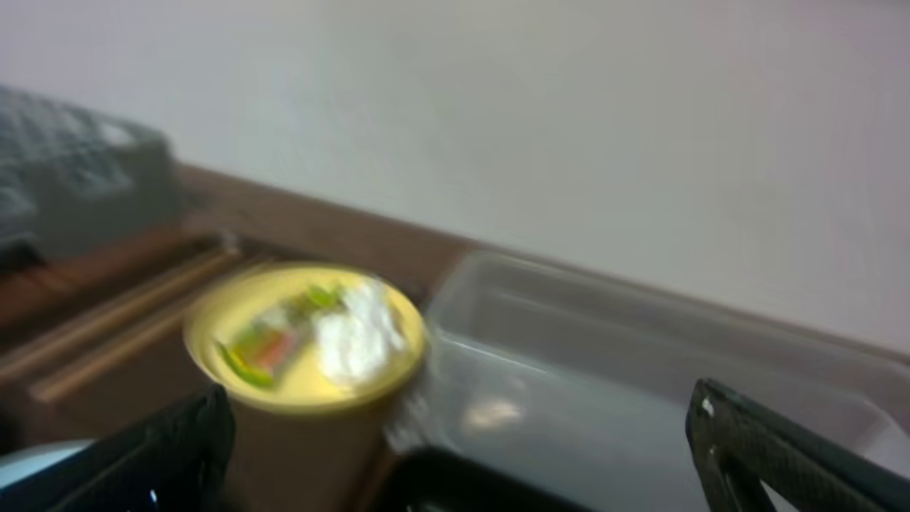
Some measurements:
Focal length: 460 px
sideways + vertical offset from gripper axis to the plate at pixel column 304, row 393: 10.8 cm left and 16.2 cm down
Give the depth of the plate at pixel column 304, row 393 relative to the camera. 33.7 cm
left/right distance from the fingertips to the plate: 10.8 cm left
